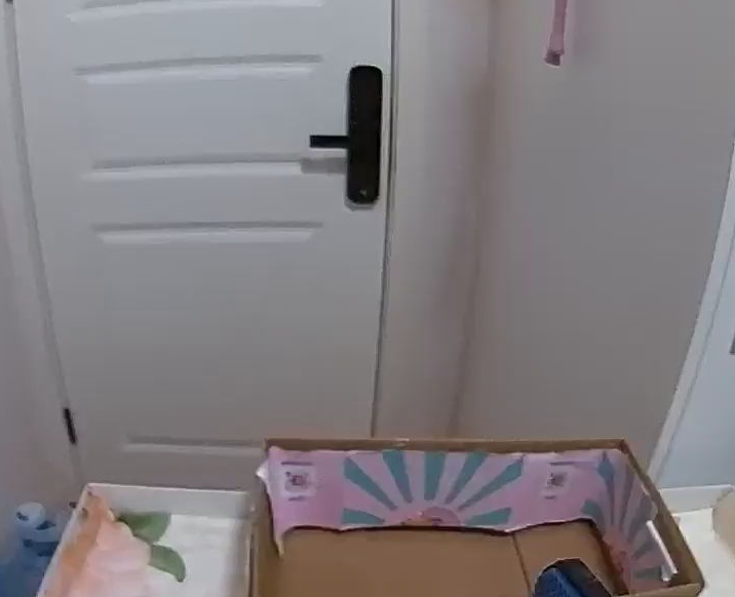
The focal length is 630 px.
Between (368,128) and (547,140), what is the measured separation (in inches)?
15.92

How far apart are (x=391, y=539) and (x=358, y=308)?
858 millimetres

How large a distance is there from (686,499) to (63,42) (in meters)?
1.248

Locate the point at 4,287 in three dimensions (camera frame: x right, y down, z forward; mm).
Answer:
(-758, -41, 1178)

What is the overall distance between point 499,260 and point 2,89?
1.021 m

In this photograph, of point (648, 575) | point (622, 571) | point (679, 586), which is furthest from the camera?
point (622, 571)

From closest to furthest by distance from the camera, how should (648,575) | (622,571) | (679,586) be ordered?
(679,586), (648,575), (622,571)

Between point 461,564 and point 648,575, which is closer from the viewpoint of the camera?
point 648,575

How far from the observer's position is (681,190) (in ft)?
1.772

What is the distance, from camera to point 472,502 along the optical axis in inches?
19.98

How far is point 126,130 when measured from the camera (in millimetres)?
1151

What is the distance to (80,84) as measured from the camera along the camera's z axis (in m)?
1.102

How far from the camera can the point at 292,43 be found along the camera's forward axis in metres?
1.117

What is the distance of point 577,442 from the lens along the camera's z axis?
50.2 cm

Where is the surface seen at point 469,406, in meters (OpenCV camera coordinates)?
(0.223, 0.228, 1.341)

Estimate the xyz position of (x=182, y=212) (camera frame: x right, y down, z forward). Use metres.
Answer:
(-0.368, -0.179, 1.231)

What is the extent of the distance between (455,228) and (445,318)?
206 mm

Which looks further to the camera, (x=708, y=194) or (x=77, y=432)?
(x=77, y=432)

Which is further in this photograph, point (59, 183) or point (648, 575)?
point (59, 183)

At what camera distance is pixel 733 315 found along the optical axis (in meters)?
0.515

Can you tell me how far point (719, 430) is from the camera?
1.865 feet

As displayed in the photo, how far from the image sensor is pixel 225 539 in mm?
506

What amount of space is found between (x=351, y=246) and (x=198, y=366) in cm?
43.9
